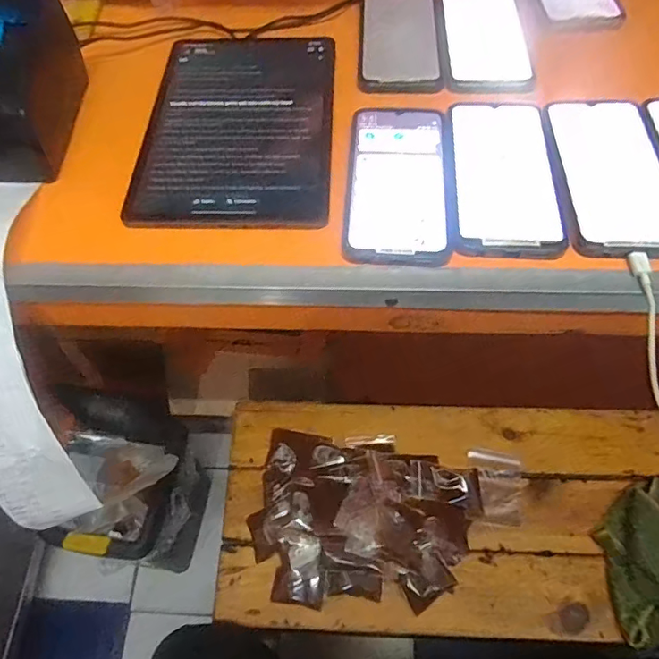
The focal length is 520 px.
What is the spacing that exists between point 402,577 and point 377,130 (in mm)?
489

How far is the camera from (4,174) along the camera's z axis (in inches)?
17.13

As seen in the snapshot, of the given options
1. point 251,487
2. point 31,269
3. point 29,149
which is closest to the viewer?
point 31,269

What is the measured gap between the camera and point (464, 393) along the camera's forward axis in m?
0.846

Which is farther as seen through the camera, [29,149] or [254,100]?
[254,100]

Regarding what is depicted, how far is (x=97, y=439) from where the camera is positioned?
867 mm

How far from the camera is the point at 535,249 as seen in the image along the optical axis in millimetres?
379

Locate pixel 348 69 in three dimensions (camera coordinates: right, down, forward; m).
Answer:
(0.017, -0.245, 0.512)

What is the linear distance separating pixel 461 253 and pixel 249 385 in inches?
19.87

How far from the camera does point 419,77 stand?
500 millimetres

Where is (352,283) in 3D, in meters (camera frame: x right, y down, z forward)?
(0.016, -0.032, 0.382)

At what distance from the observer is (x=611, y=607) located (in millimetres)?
590

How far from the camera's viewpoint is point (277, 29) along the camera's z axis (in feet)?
1.792

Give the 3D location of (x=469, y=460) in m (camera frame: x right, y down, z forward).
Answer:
(0.189, 0.180, 0.699)

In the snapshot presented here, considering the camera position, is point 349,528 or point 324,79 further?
point 349,528

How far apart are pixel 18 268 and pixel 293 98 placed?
0.909 feet

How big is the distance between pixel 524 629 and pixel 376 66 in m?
0.622

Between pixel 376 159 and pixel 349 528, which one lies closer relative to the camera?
pixel 376 159

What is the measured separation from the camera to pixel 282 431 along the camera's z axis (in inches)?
28.02

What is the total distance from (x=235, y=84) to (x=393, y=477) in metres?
0.477

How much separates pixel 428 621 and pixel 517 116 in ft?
1.750

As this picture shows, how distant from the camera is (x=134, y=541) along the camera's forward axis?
79.0cm

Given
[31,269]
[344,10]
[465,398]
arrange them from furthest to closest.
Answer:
[465,398]
[344,10]
[31,269]
